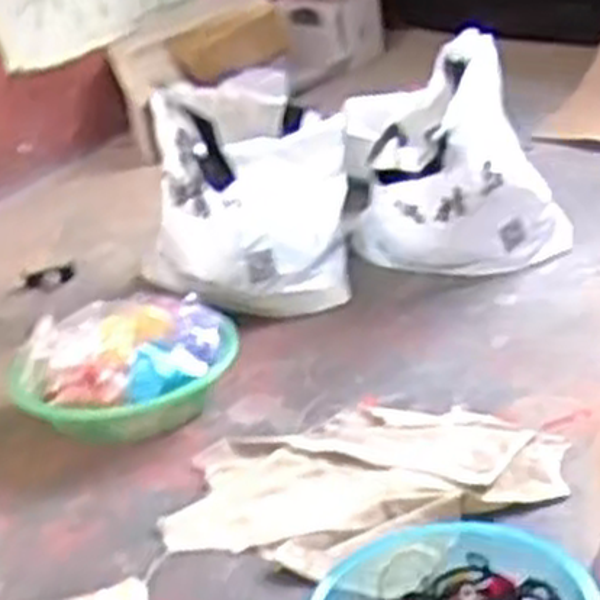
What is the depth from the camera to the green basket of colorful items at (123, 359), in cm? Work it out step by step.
Edges: (12, 363), (233, 363)
Actual size across the view ≈ 24.1 cm
Apparent size = 233 − 12 = 221 px
Focal length ≈ 1130 px
Depth = focal length × actual size ÷ apparent size = 1130 × 24.1 ÷ 221 = 123.2 cm
